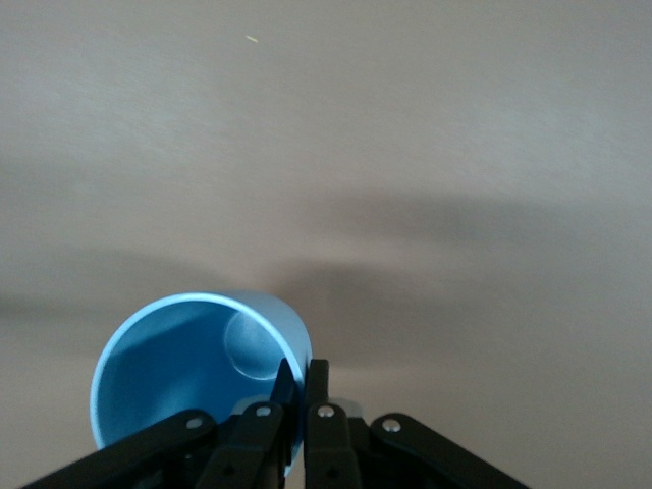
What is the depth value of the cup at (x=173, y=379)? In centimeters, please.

18.3 centimeters

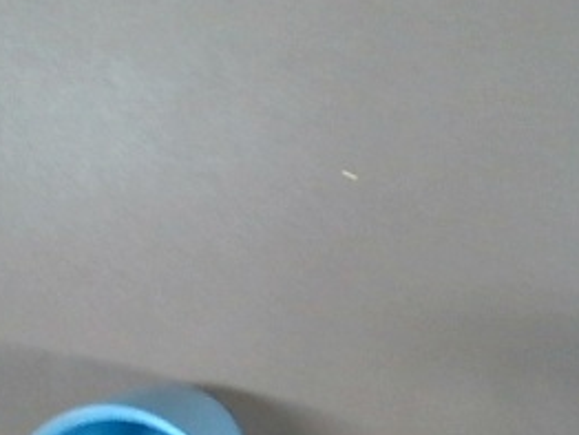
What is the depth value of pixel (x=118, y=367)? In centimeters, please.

36.7 centimeters

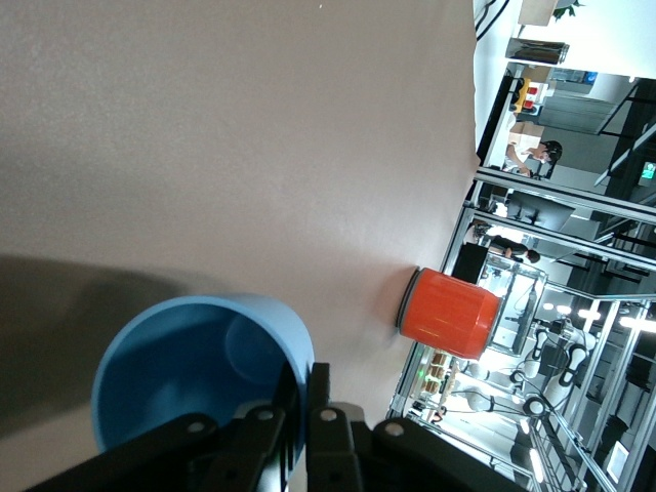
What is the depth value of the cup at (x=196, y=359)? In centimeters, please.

20.7 centimeters

